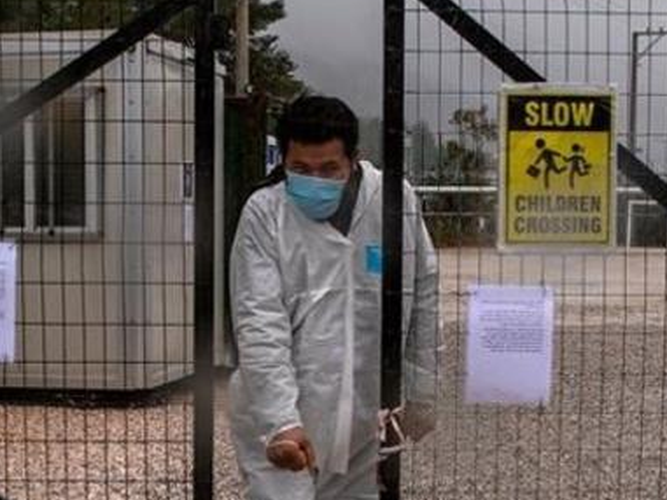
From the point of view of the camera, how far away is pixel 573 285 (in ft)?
13.0

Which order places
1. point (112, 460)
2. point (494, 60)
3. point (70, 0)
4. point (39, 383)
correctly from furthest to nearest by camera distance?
point (112, 460)
point (70, 0)
point (39, 383)
point (494, 60)

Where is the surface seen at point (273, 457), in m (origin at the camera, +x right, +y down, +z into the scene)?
(-0.17, 0.59, 3.74)

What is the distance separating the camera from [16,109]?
150 inches

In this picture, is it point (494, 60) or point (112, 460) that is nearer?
point (494, 60)

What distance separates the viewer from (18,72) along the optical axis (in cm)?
454

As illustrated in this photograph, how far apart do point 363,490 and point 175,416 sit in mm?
4287

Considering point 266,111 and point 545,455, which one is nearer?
point 545,455

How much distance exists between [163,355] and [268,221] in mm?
4021

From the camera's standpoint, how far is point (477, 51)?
12.6 ft

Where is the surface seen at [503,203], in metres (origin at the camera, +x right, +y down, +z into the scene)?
(0.49, -0.13, 3.82)

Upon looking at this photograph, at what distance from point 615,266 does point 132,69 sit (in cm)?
502

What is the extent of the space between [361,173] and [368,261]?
0.28 meters

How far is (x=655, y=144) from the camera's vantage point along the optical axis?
12.6ft

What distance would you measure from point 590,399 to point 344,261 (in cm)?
741

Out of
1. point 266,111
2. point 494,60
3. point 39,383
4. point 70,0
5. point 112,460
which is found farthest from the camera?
point 266,111

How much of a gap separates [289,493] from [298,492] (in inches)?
1.2

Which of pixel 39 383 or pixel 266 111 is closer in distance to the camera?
pixel 39 383

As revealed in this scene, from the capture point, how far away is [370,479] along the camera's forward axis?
400 centimetres

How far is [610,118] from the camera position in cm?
380

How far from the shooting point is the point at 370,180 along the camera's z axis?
404 centimetres

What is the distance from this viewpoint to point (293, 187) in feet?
12.9

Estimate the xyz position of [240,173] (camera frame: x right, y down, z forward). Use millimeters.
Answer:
(-784, -641, 11127)
